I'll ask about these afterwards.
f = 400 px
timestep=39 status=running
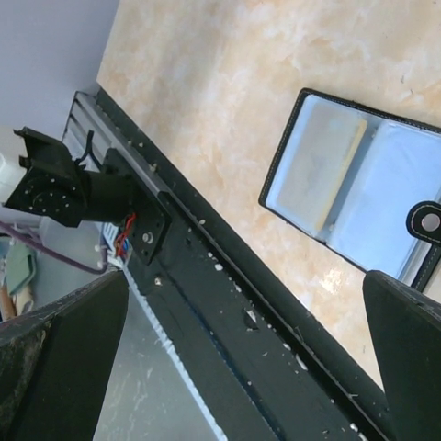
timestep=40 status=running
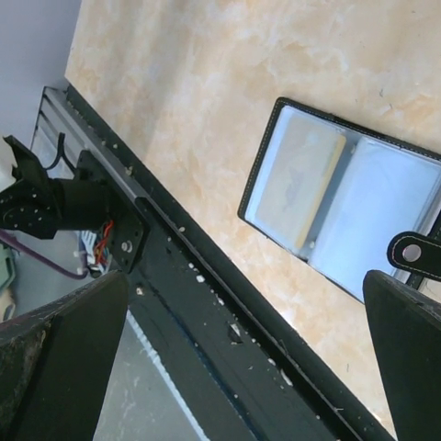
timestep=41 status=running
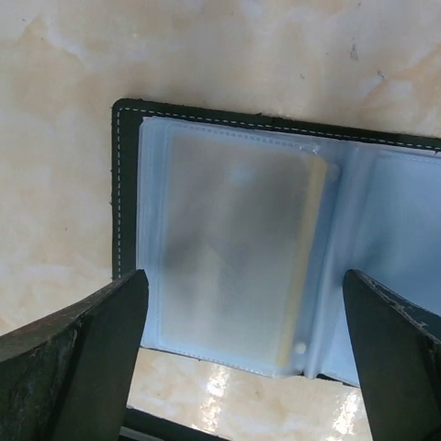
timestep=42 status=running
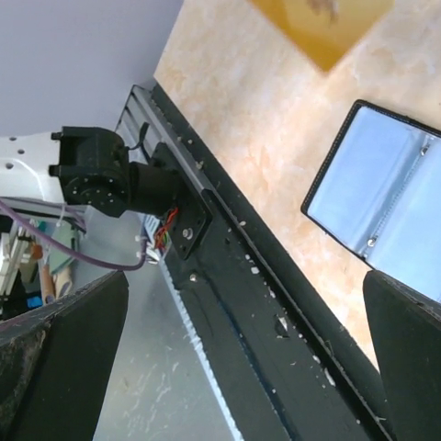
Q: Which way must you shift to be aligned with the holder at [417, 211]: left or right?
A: Right.
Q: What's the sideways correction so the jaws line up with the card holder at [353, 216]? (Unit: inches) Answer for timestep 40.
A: 2.7 in right.
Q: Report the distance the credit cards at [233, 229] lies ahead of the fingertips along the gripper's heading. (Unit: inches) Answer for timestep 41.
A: 0.4 in.
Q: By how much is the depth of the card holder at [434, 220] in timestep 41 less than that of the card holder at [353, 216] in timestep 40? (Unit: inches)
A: 5.0 in.
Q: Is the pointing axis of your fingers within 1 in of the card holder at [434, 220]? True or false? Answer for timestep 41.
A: False.
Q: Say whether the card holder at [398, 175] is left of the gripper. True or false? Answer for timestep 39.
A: False.
